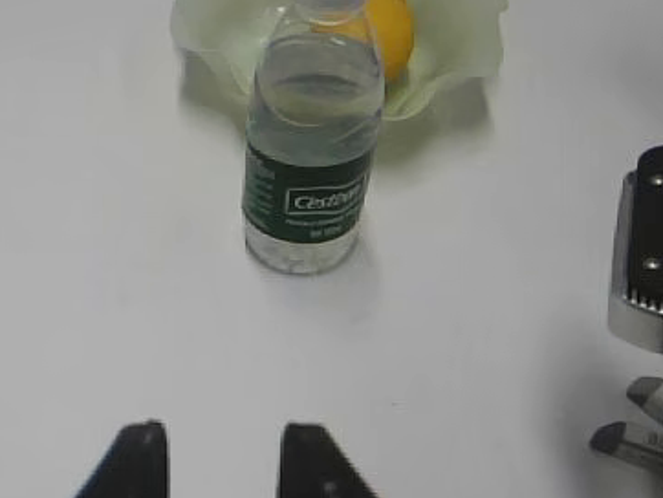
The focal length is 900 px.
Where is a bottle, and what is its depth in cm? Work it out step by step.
Location: (314, 125)
Endpoints: (254, 92), (380, 114)
Span in the image = √((380 - 254)² + (114 - 92)²) = 128 px
Physical span ≈ 5.8 cm
Depth = focal length × physical span / span in the image = 900 × 5.8 / 128 = 40.8 cm
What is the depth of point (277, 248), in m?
0.459
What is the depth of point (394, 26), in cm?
54.2
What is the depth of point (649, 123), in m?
0.561
